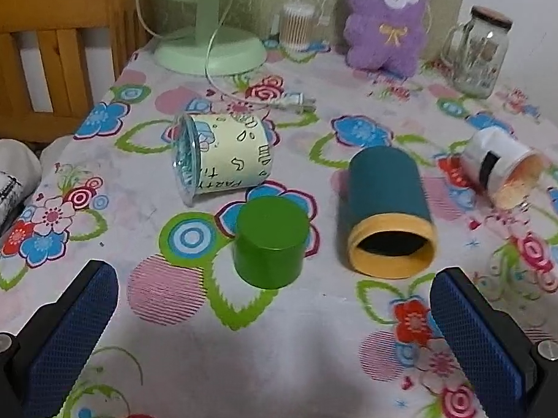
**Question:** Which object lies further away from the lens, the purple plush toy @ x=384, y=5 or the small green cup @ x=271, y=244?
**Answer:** purple plush toy

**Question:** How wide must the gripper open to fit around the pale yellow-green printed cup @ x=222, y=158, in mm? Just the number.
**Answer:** 65

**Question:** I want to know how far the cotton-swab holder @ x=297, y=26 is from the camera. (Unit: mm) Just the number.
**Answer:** 598

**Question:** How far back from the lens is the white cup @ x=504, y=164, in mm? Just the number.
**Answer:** 312

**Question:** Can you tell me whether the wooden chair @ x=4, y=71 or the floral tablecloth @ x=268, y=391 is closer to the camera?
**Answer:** floral tablecloth

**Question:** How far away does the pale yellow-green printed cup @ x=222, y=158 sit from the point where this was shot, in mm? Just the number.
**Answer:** 291

